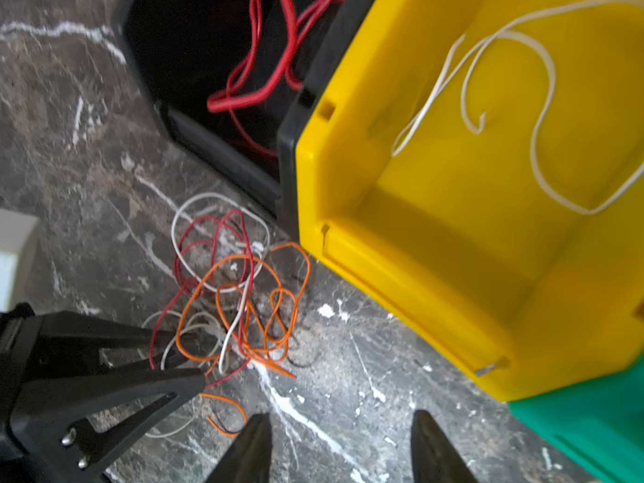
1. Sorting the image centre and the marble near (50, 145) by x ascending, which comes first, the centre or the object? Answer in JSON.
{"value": "the object"}
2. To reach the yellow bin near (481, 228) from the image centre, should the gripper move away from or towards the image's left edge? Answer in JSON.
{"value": "away from"}
